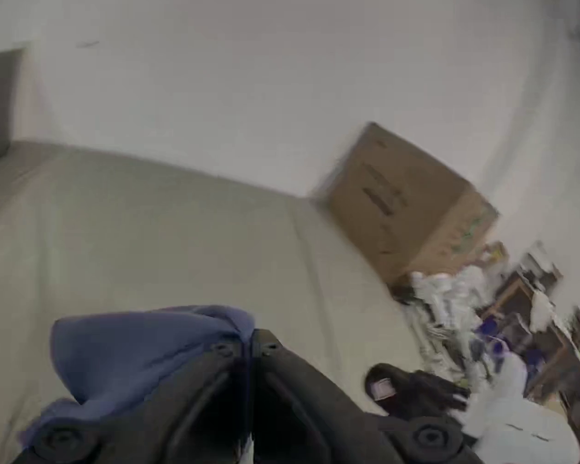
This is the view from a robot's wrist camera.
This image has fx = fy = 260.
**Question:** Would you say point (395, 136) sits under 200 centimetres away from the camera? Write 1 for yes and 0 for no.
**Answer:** 1

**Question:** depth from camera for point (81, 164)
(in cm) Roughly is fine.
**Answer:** In camera coordinates, point (81, 164) has a depth of 67 centimetres.

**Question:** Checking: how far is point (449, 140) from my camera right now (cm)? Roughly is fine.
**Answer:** From the lens, point (449, 140) is about 141 centimetres away.

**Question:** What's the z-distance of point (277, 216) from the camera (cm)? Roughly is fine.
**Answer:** In this image, the depth of point (277, 216) is roughly 101 centimetres.

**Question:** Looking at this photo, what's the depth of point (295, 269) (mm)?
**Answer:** The distance from the camera to point (295, 269) is 784 millimetres.

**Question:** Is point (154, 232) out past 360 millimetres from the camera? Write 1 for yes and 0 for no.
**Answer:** 1

